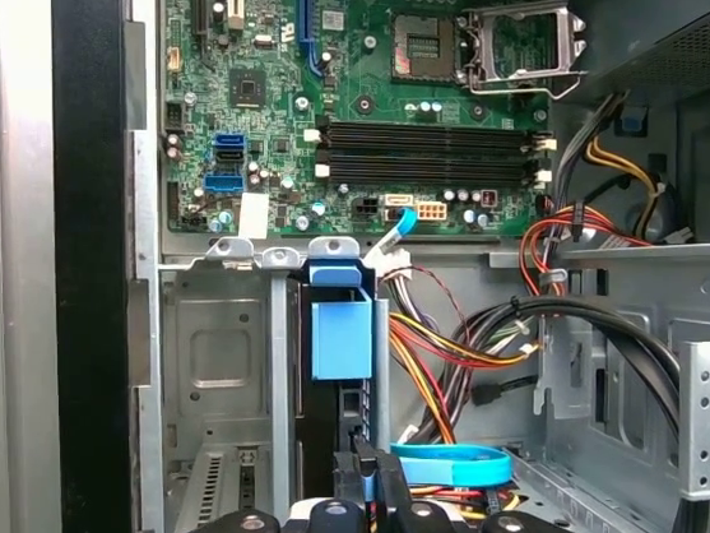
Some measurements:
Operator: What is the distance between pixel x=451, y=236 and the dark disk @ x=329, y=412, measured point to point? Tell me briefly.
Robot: ~184 mm
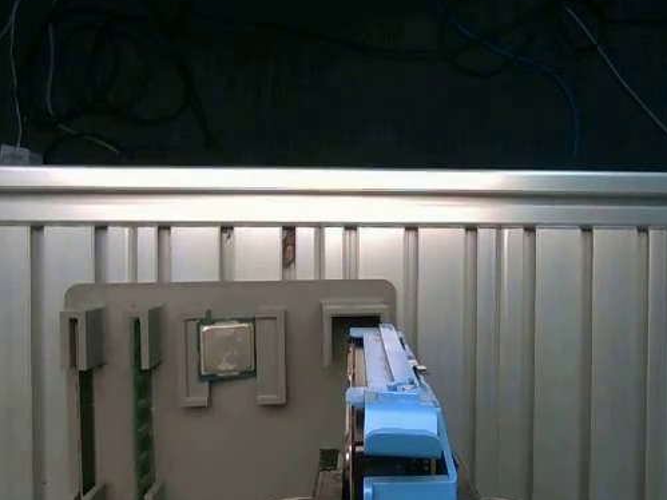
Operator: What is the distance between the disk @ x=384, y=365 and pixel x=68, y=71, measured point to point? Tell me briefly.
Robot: ~1244 mm
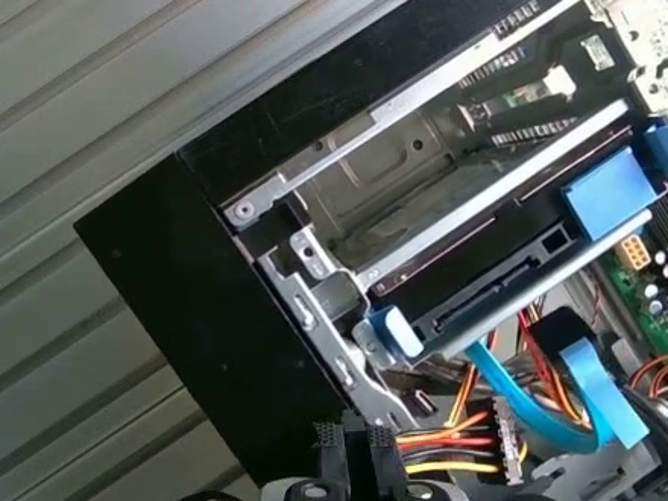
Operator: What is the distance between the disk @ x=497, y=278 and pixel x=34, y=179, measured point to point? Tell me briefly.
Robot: ~258 mm
